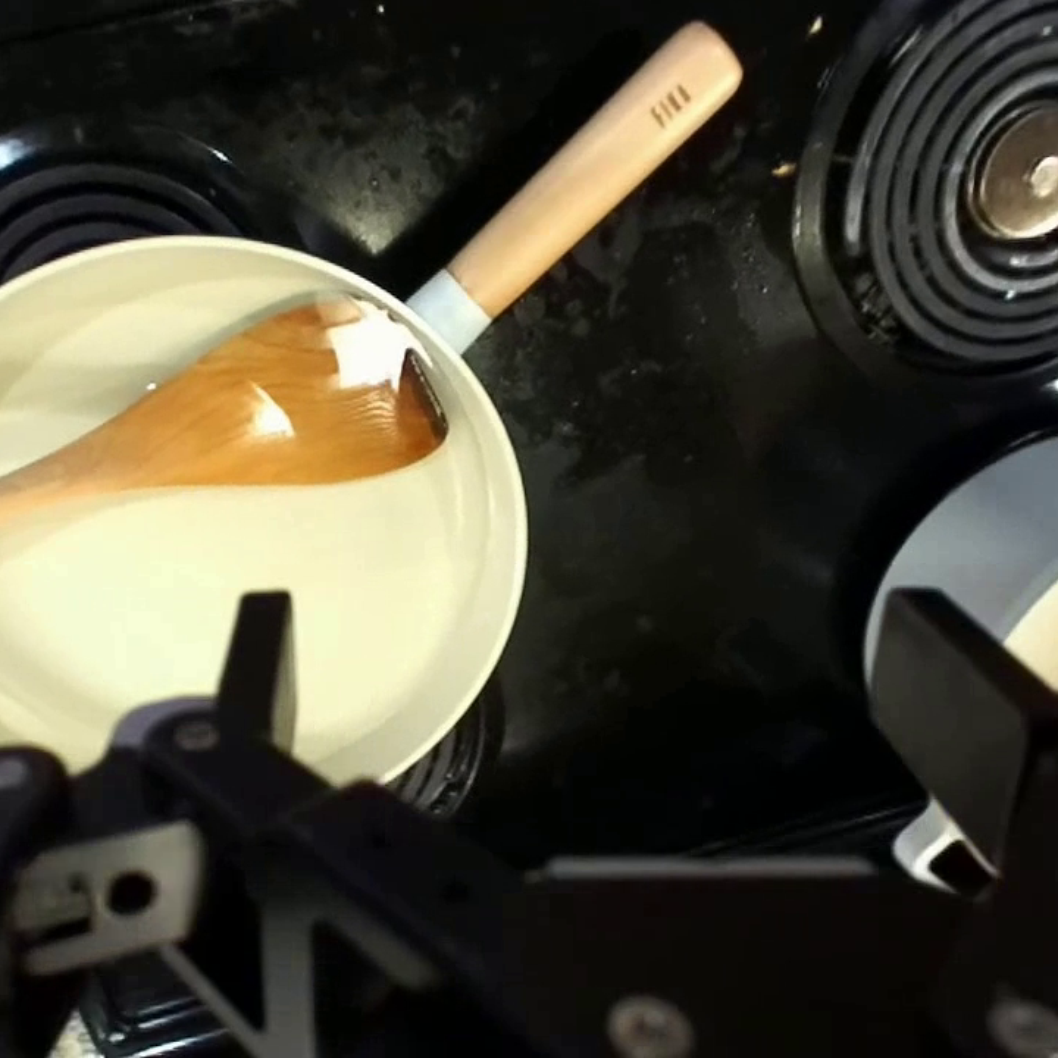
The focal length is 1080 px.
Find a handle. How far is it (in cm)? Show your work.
Position in the image: (682, 85)
Edge pixels: (569, 142), (623, 196)
Apparent size = sqrt((623 - 569)^2 + (196 - 142)^2) = 76 px
Real size ≈ 3.1 cm
Depth = focal length * real size / apparent size = 1080 * 3.1 / 76 = 44.1 cm
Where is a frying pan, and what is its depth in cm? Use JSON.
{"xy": [49, 622], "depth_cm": 51.9}
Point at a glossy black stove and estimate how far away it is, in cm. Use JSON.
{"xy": [805, 332], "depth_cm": 53.5}
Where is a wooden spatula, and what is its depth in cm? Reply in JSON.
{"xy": [303, 406], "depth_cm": 46.9}
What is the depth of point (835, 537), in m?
0.58
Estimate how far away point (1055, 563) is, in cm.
48.1
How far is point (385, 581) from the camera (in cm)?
53.3
